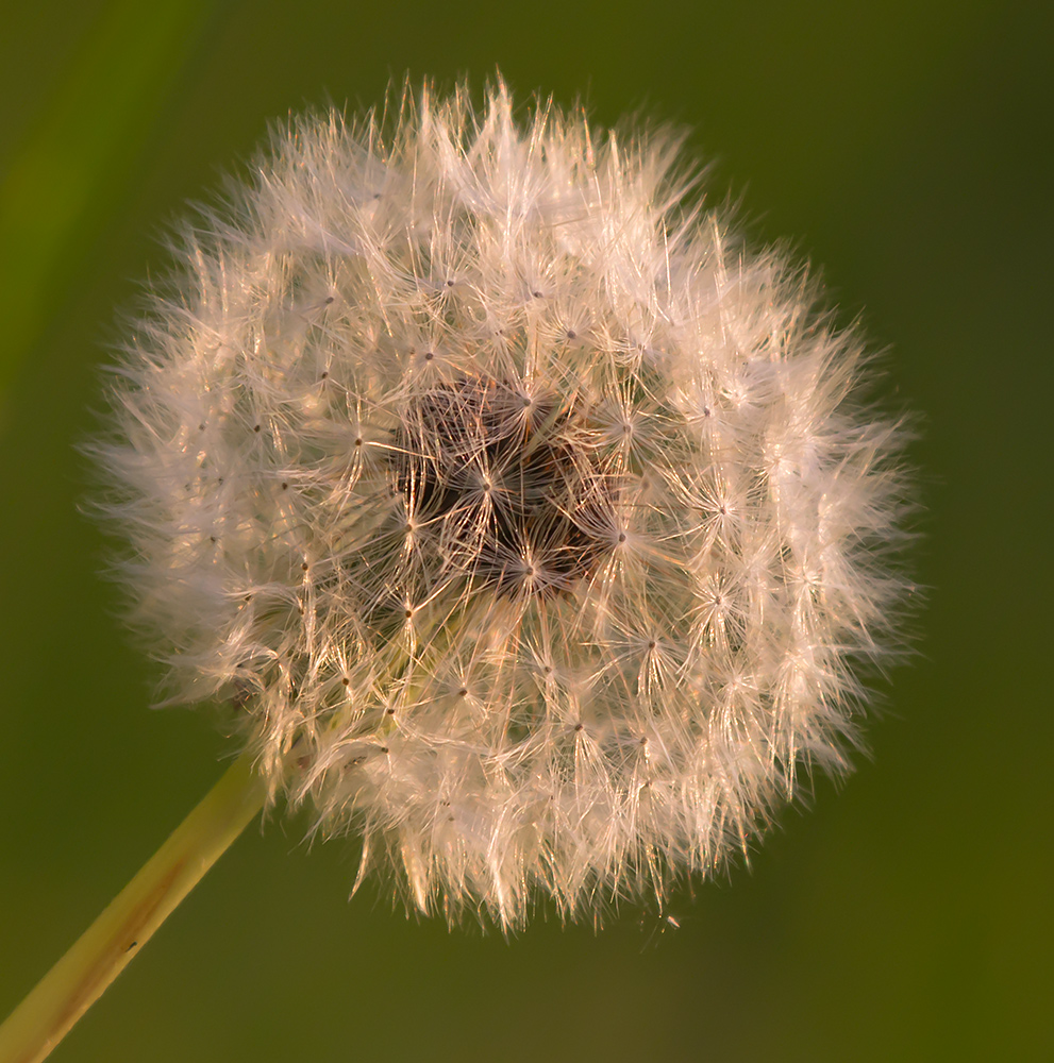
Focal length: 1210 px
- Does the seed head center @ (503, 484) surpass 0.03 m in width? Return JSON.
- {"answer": false}
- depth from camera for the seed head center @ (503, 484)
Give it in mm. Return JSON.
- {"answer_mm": 64}
